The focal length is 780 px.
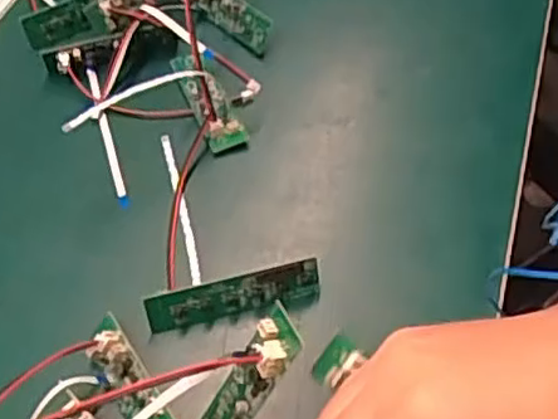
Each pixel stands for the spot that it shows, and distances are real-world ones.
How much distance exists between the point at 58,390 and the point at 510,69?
0.319m

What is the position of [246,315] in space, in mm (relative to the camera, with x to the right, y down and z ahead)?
(-16, 51, 378)

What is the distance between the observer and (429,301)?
1.238ft

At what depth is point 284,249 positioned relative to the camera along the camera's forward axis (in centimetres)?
39.7

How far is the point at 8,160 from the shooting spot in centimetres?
43.9

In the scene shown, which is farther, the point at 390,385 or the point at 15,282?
the point at 15,282

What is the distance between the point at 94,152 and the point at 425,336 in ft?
0.876

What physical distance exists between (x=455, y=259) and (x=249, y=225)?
10.6 cm

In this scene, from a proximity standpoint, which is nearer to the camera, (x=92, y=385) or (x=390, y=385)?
(x=390, y=385)

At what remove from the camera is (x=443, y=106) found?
1.510 feet

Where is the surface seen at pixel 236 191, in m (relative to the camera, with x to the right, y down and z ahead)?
(-0.023, -0.010, 0.424)

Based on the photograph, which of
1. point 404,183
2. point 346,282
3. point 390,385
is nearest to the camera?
point 390,385

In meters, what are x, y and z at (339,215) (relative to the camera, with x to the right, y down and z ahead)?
(0.032, 0.003, 0.409)

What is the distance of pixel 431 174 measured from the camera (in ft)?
1.398

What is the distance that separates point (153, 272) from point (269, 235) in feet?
0.203

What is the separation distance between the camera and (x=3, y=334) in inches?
14.70

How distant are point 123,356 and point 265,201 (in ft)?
0.386

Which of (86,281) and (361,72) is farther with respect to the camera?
(361,72)

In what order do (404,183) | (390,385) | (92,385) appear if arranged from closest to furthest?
1. (390,385)
2. (92,385)
3. (404,183)

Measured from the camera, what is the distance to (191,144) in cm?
44.6

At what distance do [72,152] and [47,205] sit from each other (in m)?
0.037

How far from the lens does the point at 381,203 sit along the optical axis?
0.414 meters

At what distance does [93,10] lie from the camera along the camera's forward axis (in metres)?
0.501
